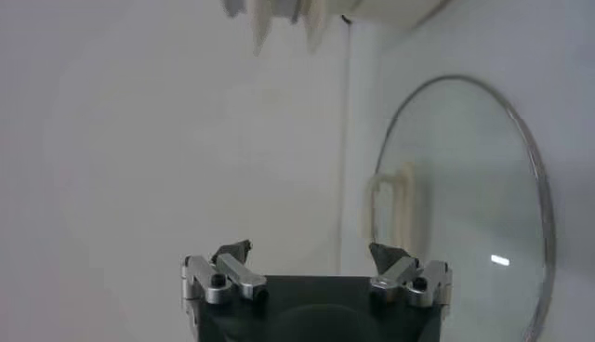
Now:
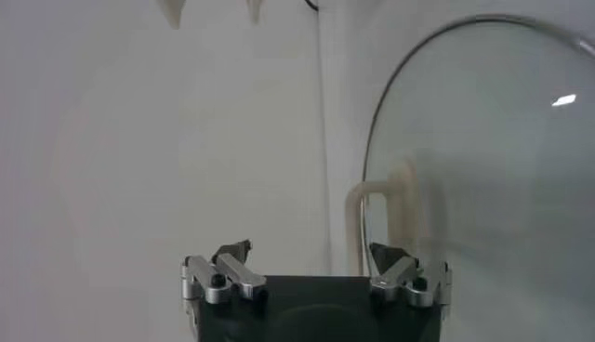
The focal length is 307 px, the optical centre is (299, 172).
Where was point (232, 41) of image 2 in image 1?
[273, 48]
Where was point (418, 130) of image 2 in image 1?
[420, 144]
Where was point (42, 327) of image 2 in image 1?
[103, 272]
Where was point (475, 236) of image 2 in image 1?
[449, 221]
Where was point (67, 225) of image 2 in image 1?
[126, 192]
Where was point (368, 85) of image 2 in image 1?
[386, 102]
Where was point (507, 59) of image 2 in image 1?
[477, 109]
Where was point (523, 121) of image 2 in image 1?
[482, 149]
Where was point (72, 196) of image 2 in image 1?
[132, 168]
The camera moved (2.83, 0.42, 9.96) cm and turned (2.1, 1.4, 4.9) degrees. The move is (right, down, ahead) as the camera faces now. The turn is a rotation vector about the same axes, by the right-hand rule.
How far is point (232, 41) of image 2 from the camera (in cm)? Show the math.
Match in image 1: (273, 48)
Lens distortion: small
Corrected for the turn = (273, 48) rotated by (-2.1, -1.4, -4.9) degrees = (256, 64)
Disparity in x = 256 - 232 = 24 px
Pixels from centre = 256 - 299 = -43 px
Depth = (focal length * move right - pixels from centre * move ahead) / disparity = (307 * 2.83 - (-43) * 9.96) / 24 = (868.81 - (-428.28)) / 24 = 1297.09 / 24 = 54.0 cm
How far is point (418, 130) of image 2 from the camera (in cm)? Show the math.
Match in image 1: (420, 144)
Lens distortion: small
Corrected for the turn = (420, 144) rotated by (-2.1, -1.4, -4.9) degrees = (409, 146)
Disparity in y = 146 - 130 = 16 px
Pixels from centre = 146 - 172 = -26 px
Depth = (focal length * move down - pixels from centre * move ahead) / disparity = (307 * 0.42 - (-26) * 9.96) / 16 = (128.94 - (-258.96)) / 16 = 387.9 / 16 = 24.2 cm
